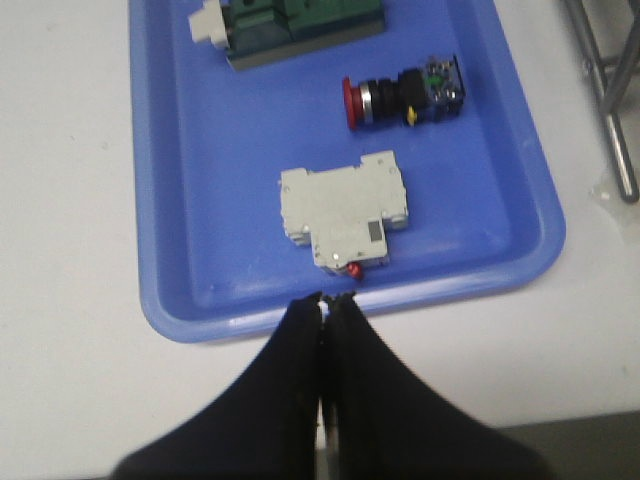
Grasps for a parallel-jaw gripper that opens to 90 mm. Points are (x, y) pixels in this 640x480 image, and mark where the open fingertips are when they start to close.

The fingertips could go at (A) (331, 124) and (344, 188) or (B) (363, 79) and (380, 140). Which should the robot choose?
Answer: B

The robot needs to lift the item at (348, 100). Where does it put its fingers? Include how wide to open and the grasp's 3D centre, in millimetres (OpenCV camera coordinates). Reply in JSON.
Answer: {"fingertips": [[393, 75], [414, 146]], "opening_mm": 57, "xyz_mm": [58, -75, 343]}

